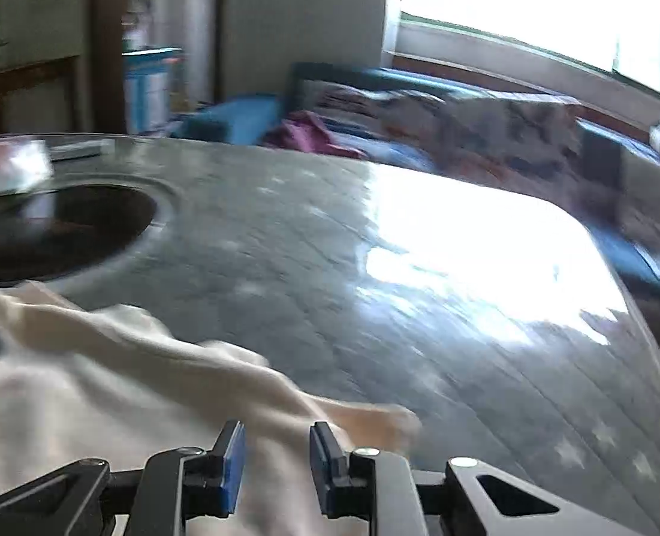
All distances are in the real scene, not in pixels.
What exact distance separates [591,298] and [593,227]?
4.811ft

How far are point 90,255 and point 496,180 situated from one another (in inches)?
65.26

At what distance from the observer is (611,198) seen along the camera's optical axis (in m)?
1.721

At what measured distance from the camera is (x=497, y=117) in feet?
5.474

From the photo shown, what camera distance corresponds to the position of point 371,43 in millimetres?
1839

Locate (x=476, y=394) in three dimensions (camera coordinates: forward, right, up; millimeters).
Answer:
(251, 91, -74)

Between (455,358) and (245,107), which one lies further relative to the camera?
(245,107)

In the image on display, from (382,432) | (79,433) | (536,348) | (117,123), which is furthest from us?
(117,123)

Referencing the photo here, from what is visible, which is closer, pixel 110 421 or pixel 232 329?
pixel 110 421

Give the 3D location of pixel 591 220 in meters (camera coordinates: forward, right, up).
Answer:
(1.647, 1.125, 0.235)

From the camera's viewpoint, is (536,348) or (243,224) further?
(243,224)

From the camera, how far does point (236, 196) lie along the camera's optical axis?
18.84 inches

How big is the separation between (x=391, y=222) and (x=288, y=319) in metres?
0.204

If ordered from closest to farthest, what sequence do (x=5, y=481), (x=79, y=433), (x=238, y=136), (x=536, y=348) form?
(x=5, y=481), (x=79, y=433), (x=536, y=348), (x=238, y=136)

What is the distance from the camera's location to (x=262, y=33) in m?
1.882

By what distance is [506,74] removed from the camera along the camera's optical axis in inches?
89.55

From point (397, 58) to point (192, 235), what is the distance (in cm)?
202.2

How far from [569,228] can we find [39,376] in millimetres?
604

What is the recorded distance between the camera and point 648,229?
1.557m

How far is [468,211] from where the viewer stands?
51.8 centimetres

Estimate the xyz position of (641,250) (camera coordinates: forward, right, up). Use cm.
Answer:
(146.2, 126.4, 11.3)

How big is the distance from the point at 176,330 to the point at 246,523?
0.537 ft

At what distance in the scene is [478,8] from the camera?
2232 millimetres
